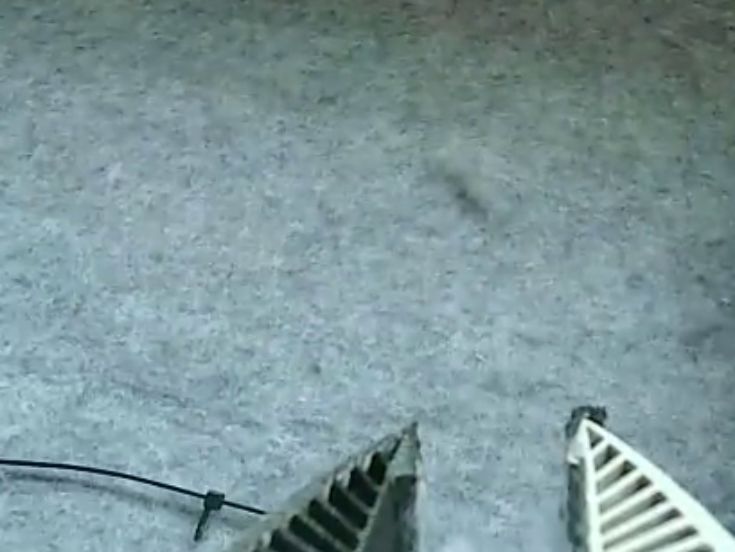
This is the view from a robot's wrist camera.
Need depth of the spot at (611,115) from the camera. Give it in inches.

approx. 12.4 in

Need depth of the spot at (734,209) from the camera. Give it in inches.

approx. 11.2 in

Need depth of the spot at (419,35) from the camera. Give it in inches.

approx. 13.6 in

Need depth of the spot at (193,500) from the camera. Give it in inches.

approx. 9.0 in

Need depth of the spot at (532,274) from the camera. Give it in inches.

approx. 10.6 in

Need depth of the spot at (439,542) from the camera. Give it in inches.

approx. 8.5 in

